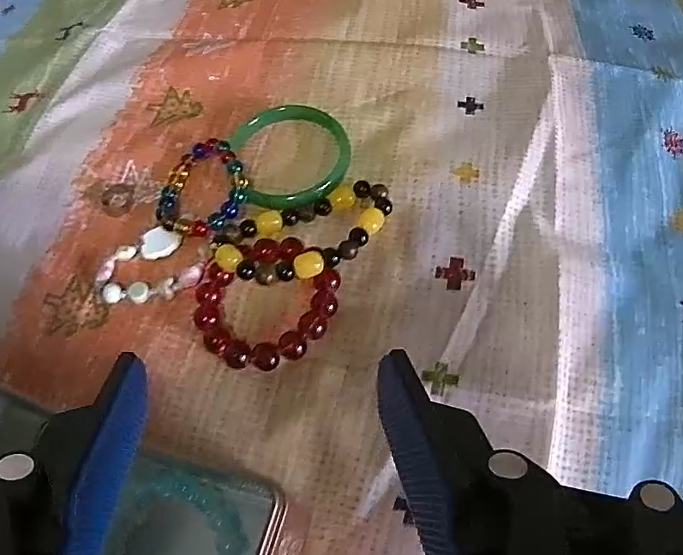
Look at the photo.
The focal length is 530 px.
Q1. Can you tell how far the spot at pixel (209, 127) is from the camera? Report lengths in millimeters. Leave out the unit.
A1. 315

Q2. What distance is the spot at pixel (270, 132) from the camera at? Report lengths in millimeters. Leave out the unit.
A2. 309

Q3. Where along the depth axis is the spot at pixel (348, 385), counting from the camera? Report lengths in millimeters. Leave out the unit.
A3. 231

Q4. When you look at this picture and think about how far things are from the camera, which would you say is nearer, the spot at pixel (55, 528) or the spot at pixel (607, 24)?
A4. spot at pixel (55, 528)

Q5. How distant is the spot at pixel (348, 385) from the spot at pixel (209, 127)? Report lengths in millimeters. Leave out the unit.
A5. 186

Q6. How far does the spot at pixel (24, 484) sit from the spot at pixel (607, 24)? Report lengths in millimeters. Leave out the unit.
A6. 436

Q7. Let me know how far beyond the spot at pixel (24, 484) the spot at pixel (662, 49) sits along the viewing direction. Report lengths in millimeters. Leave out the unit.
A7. 254

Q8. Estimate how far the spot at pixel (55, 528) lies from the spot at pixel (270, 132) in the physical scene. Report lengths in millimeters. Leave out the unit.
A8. 276

